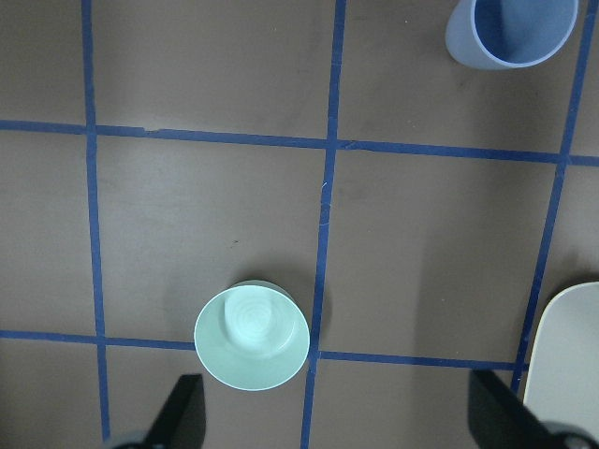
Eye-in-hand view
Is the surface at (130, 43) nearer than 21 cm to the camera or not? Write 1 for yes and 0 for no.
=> 0
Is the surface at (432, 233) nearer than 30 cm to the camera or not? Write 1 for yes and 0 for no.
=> 0
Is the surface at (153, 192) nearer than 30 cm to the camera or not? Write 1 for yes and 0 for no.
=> 0
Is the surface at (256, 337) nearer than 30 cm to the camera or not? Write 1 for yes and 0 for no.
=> 0
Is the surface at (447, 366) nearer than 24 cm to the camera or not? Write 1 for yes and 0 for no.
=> 0
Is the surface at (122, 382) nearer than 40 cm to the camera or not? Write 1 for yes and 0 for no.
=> 0
